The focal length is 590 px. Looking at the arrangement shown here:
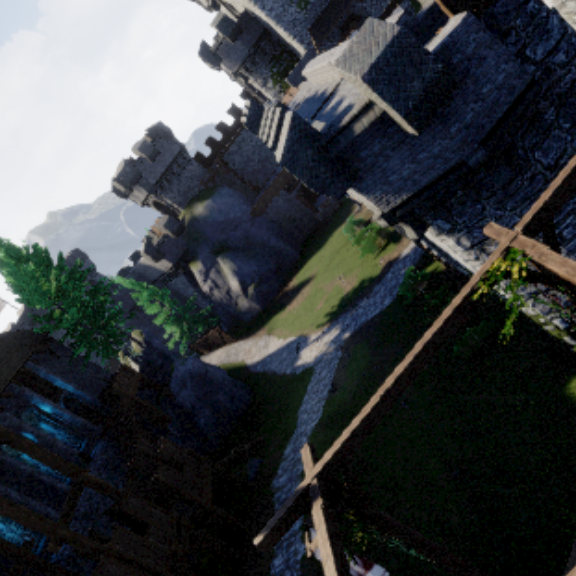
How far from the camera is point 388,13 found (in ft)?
84.4

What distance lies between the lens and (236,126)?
61.3 meters

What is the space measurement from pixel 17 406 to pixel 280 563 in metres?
19.9

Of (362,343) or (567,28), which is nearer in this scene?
(567,28)

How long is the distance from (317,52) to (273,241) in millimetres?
17877

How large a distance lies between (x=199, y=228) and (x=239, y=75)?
47.7 ft

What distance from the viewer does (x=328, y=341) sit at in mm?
37296

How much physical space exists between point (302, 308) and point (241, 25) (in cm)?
2332

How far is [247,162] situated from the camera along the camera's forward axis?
202 ft

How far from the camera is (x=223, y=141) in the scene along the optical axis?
202 feet

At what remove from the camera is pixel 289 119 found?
1451cm

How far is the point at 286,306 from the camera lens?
49.9 metres

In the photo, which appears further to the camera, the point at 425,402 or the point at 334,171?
the point at 425,402

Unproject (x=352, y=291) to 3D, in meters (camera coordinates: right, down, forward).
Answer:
(4.46, 0.22, 38.98)

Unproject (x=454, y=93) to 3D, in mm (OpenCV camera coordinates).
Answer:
(3748, -4323, 12856)

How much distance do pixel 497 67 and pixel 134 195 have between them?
5186 cm

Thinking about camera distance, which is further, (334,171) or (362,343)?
(362,343)

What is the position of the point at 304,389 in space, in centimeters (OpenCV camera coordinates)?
(115, 603, 3525)

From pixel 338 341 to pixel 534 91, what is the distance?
24.3 meters

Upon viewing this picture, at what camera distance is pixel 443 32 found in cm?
1311

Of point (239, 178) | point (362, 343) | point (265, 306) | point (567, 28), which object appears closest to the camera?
point (567, 28)

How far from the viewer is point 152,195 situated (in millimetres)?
58283

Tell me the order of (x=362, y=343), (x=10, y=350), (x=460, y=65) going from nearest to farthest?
(x=460, y=65), (x=362, y=343), (x=10, y=350)
